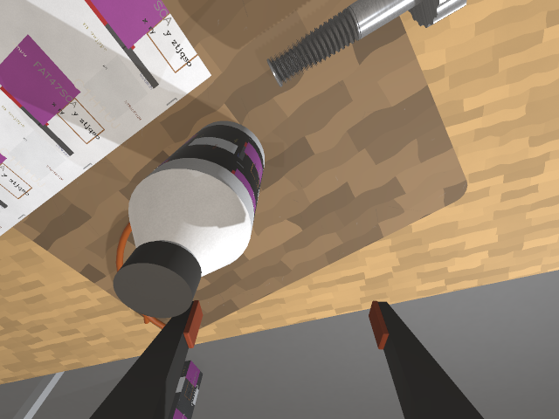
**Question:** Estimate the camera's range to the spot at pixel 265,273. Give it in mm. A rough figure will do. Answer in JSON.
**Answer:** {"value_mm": 302}

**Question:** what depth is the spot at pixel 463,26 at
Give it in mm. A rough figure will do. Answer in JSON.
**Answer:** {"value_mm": 183}

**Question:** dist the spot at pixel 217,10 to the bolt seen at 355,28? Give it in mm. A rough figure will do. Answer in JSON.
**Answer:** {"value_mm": 95}

